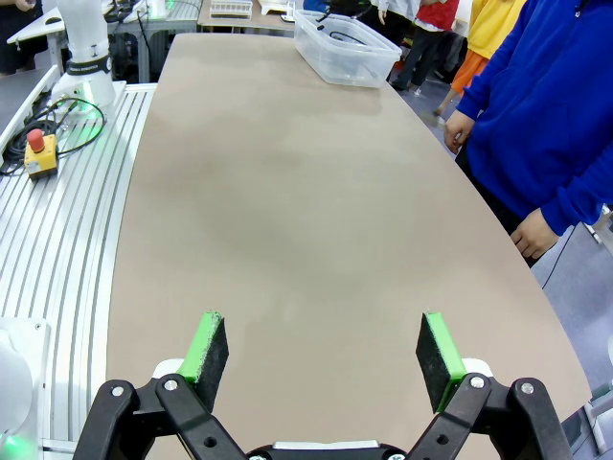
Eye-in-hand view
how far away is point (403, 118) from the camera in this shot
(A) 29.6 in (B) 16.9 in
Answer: (A)
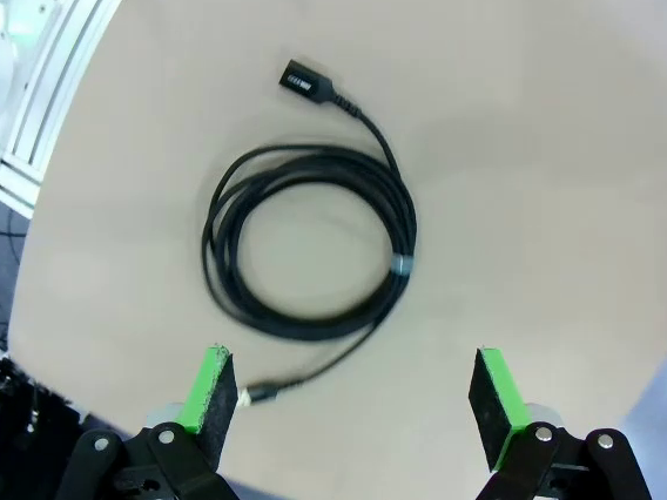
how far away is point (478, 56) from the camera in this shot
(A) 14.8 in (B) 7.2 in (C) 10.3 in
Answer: (C)
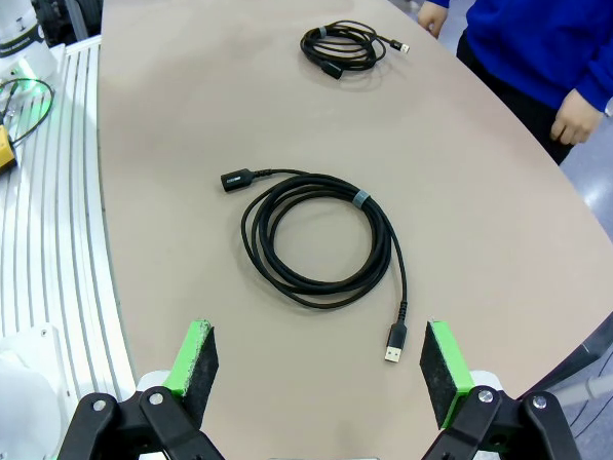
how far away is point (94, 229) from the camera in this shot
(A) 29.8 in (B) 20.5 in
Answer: (B)
